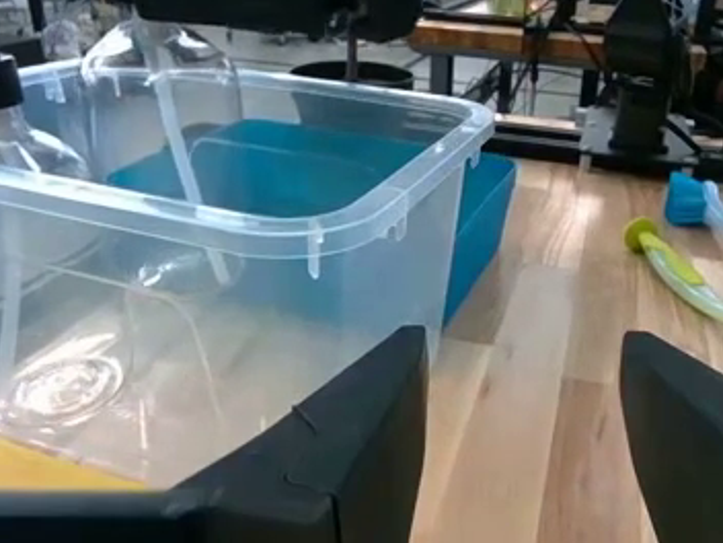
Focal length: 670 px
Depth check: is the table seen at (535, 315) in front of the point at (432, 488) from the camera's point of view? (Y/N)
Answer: N
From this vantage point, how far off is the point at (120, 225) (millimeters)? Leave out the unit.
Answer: 218
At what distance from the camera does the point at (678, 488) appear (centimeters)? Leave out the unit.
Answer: 8.0
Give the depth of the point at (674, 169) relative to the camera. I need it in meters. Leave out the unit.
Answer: 0.679
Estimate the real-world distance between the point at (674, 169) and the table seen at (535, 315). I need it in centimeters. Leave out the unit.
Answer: 38.2
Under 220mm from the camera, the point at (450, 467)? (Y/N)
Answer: N
